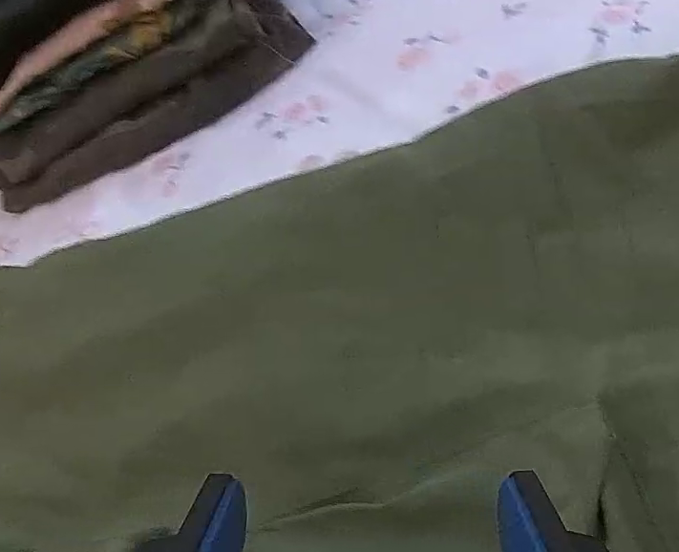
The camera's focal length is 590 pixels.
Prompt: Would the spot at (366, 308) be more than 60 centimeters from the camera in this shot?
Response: no

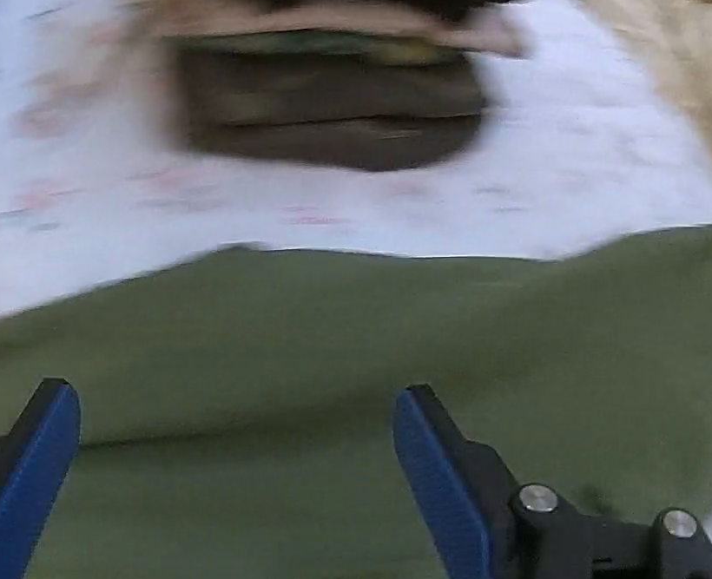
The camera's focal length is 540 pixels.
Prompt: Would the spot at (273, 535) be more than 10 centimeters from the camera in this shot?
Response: yes

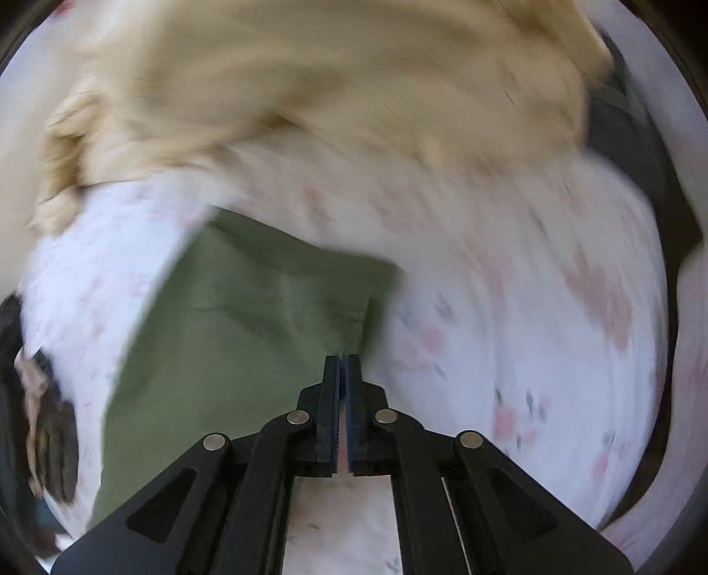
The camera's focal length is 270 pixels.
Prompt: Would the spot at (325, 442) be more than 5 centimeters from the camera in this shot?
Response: yes

